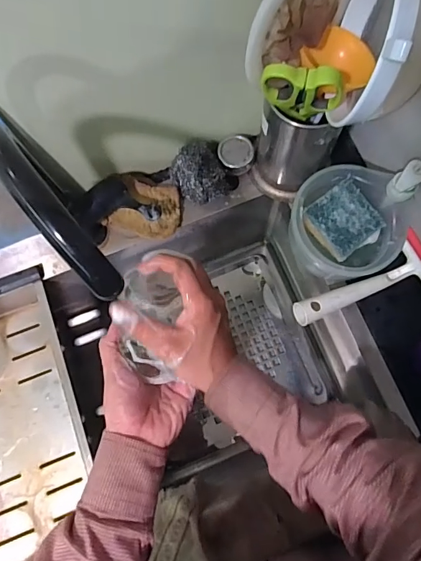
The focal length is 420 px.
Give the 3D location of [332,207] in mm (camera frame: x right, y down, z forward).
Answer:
(151, -91, 503)

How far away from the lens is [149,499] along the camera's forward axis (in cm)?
39.6

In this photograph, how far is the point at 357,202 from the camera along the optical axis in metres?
0.50

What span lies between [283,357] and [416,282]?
280mm

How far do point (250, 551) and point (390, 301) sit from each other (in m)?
0.35

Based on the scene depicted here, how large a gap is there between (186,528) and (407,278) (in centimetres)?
41.7

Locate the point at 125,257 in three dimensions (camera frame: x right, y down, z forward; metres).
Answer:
(-0.118, -0.033, 0.589)

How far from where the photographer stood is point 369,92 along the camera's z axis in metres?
0.34

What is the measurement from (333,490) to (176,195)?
39.8 centimetres

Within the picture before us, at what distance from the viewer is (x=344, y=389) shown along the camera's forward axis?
0.67 metres

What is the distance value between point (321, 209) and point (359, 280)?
0.12 m

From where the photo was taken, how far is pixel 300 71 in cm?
36.9

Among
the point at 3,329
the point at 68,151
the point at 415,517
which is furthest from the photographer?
the point at 3,329

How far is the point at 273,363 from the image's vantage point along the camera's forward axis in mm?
732

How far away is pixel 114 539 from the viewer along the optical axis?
36.8 centimetres

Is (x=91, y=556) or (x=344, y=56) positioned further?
(x=344, y=56)

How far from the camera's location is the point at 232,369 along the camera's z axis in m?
0.40

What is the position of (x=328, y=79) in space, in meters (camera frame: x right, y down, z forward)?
(0.106, -0.180, 0.359)

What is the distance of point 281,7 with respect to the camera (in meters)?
0.34

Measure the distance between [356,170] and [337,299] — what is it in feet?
0.54

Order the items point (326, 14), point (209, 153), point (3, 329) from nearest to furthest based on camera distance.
1. point (326, 14)
2. point (209, 153)
3. point (3, 329)

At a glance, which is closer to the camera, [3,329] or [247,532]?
[247,532]

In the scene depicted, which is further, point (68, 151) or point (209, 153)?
point (209, 153)
